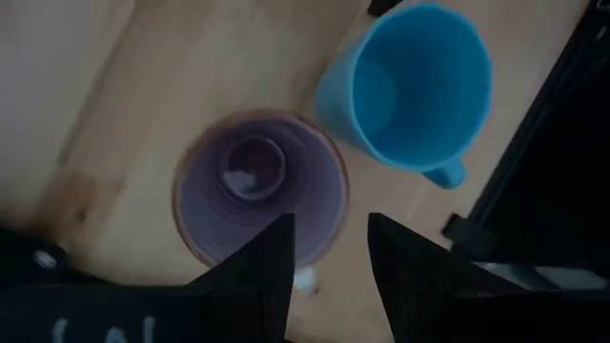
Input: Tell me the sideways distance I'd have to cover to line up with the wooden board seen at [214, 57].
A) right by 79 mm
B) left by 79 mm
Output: B
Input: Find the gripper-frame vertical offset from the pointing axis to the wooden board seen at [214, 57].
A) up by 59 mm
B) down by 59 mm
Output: A
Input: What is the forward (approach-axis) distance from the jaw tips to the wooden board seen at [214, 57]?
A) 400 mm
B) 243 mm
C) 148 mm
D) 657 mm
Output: C
